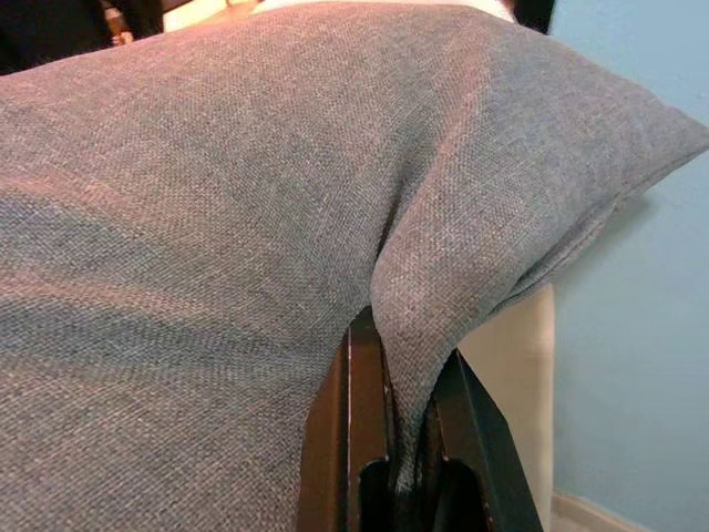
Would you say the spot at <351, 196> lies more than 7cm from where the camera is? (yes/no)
Yes.
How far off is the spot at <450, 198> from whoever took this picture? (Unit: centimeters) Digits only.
9.3
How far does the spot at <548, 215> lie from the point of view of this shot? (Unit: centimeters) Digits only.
10.1
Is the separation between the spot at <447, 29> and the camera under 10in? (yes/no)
Yes.
